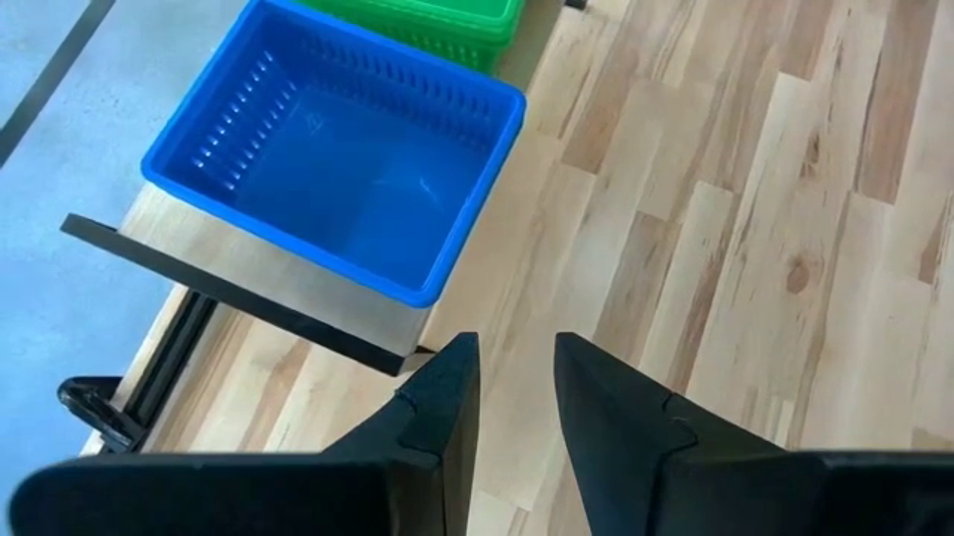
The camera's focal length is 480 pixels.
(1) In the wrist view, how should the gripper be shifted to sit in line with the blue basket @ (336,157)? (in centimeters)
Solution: Left by 9.7cm / up by 2.2cm.
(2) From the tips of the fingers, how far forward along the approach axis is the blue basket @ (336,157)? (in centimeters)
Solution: Approximately 19.7cm.
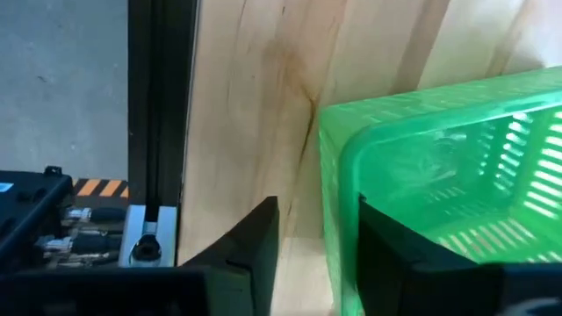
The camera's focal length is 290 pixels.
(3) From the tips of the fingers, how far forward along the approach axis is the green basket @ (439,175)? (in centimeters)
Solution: Approximately 4.0cm.
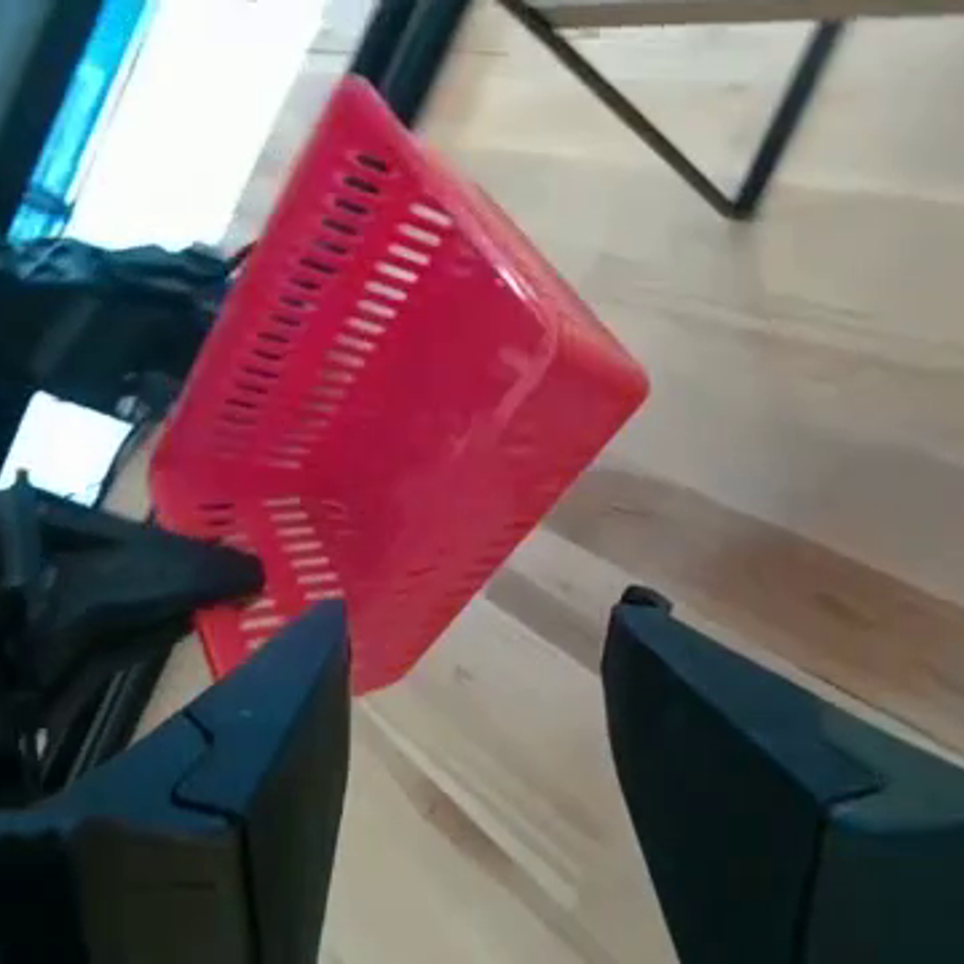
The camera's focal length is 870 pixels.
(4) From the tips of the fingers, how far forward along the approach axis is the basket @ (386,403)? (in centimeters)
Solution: Approximately 18.3cm.
